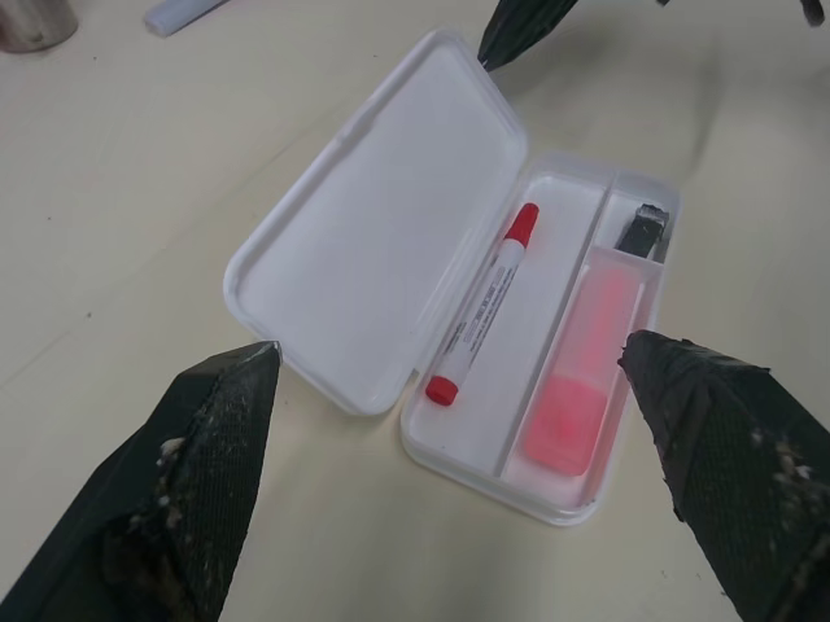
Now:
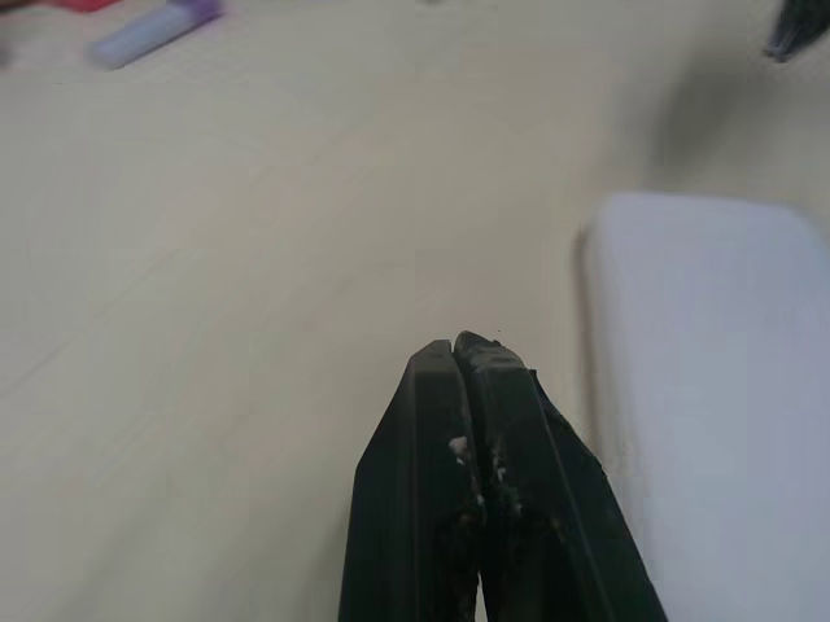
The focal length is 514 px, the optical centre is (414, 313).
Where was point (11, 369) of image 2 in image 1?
[146, 176]
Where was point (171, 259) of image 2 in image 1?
[255, 131]
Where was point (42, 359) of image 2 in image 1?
[164, 174]
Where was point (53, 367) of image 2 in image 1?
[169, 180]
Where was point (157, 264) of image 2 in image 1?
[245, 132]
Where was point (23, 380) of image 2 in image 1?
[152, 184]
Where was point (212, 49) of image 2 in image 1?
out of view
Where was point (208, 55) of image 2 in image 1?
out of view
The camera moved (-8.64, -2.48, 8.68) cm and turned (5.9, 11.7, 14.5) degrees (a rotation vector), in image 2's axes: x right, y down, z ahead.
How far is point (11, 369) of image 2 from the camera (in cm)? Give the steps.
In image 1: (146, 176)
Lens distortion: too large to triangulate
Depth by eye ≈ 19.8 cm
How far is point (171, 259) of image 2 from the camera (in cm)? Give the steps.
In image 1: (255, 131)
Lens distortion: small
With the camera's turn undone = (255, 131) rotated by (-5.9, -11.7, -14.5) degrees = (99, 236)
Disparity in x = 99 − 171 = -72 px
Pixels from centre = 99 − 414 = -315 px
Depth = (focal length × move right − pixels from centre × move ahead) ÷ disparity = (514 × (-8.64) − (-315) × 8.68) ÷ (-72) = (-4440.96 − (-2734.2)) ÷ (-72) = -1706.76 ÷ (-72) = 23.7 cm
